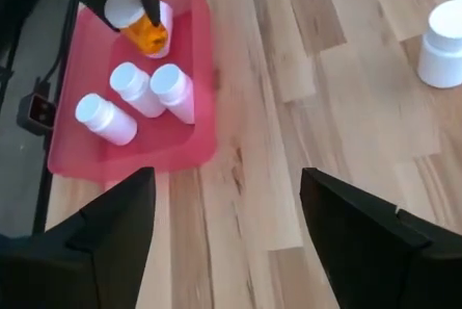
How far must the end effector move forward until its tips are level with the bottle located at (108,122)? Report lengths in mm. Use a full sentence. The fingertips would draw level with the bottle located at (108,122) after a forward move of 263 millimeters.
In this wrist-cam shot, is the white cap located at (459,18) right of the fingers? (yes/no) yes
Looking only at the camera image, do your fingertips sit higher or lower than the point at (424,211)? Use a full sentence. The fingertips are higher in the camera image.
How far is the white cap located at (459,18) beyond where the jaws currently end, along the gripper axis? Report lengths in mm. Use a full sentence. Depth-wise, along the approach, the white cap located at (459,18) lies in front of the fingers by 161 millimeters.
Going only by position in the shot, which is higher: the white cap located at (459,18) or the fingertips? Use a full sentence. In the shot, the white cap located at (459,18) appears higher than the fingertips.
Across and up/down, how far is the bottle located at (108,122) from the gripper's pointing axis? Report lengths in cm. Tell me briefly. The gripper should go 11.7 centimeters left and 8.0 centimeters down.
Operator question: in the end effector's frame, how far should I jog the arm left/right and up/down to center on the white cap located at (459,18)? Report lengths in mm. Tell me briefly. It's 179 millimeters right and 41 millimeters up.
